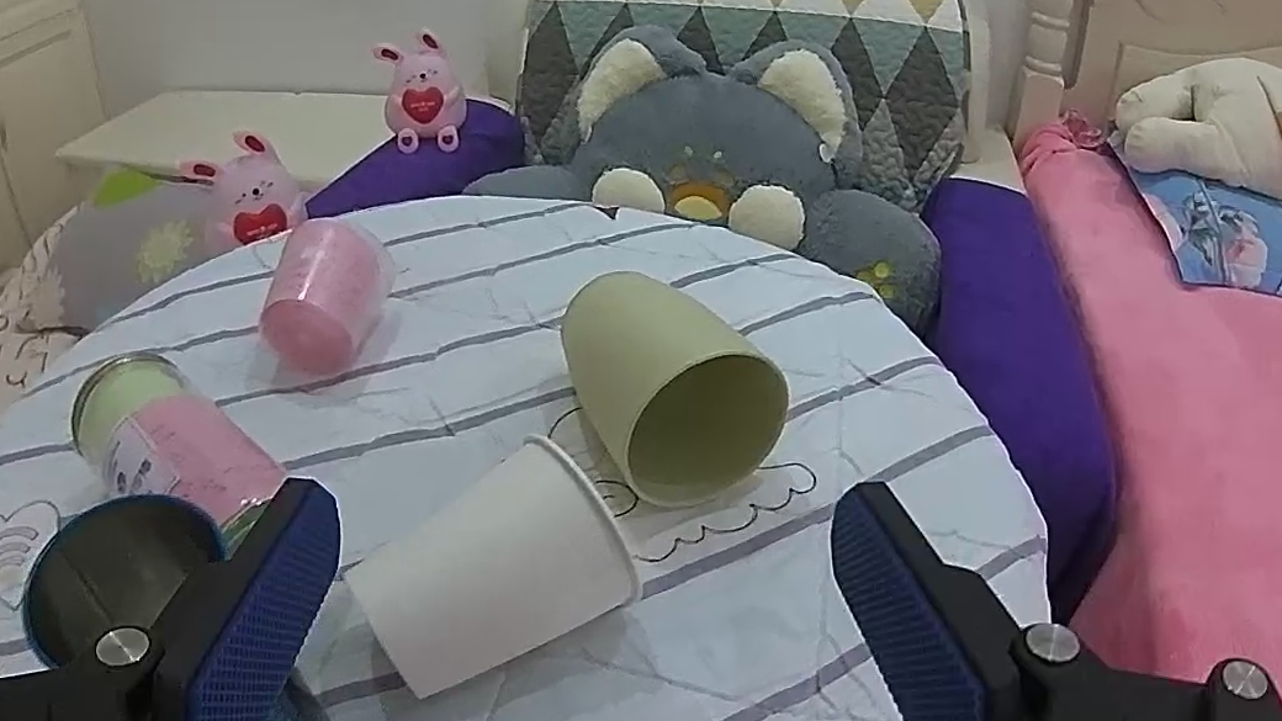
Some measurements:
How far from the white paper cup at (524, 560) is the pink cup at (333, 276), in cm? About 21.2 centimeters apart.
Which is closer to where the photo was taken from, the white paper cup at (524, 560) or the green cup at (689, 409)? Looks like the white paper cup.
How wide is the green cup at (689, 409) from the gripper's point of view, in cm? It's about 6.9 centimeters across.
From end to end, how long is the green cup at (689, 409), in cm? It's 11.4 centimeters long.
How far from the camera would you say the pink cup at (333, 276) is, in cm? 38.7 centimeters from the camera.
